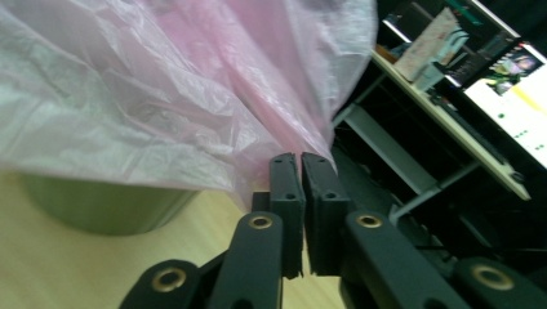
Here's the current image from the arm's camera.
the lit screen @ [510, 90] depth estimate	5.0 ft.
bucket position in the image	[110, 206]
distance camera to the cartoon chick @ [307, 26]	Not visible.
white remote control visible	No.
